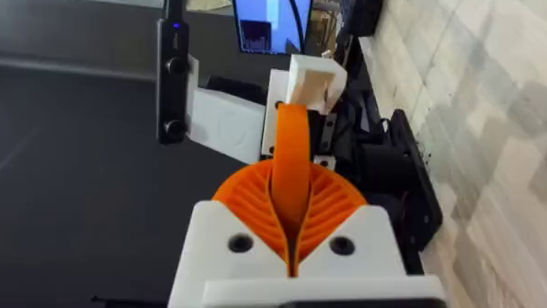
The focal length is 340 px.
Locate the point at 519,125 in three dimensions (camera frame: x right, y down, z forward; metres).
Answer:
(0.191, -0.022, 0.255)

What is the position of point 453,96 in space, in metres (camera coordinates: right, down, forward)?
(0.193, -0.062, 0.354)

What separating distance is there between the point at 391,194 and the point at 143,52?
3.043 m

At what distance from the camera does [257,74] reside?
130.84 inches

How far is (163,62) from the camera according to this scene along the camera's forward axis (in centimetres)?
32.6

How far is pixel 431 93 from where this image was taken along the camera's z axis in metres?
0.406

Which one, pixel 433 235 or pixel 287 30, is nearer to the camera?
pixel 433 235

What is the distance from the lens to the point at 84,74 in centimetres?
313.2

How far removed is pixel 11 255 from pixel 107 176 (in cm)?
68.2

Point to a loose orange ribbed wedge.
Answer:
(290, 168)

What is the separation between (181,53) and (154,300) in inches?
72.60

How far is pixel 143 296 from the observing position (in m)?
1.850

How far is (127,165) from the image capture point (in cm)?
247.5

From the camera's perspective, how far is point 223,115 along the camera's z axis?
324 mm

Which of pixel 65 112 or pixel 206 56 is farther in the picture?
pixel 206 56

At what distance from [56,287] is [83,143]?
1114 millimetres

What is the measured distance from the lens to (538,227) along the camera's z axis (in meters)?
0.229

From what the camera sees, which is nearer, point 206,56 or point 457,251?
point 457,251
